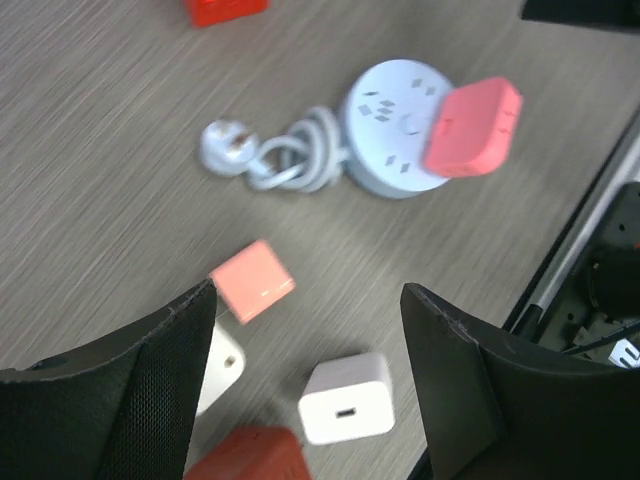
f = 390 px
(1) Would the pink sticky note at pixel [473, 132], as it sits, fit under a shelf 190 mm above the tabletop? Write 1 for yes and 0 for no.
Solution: 1
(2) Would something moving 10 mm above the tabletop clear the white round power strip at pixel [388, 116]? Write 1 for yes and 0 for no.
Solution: 0
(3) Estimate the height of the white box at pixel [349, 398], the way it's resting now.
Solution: It stands 72 mm high.
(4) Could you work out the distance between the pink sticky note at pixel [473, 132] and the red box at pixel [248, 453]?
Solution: About 246 mm apart.
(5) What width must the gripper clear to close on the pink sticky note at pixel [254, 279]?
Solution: About 44 mm.
